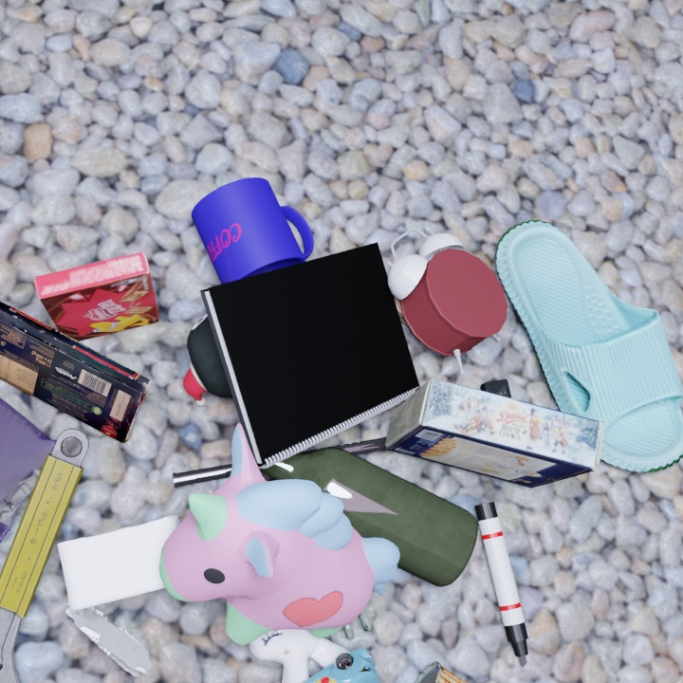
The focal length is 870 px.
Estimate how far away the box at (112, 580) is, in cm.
70.4
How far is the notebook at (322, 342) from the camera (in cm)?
75.1
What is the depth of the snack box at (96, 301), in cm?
74.9
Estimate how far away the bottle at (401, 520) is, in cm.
75.5
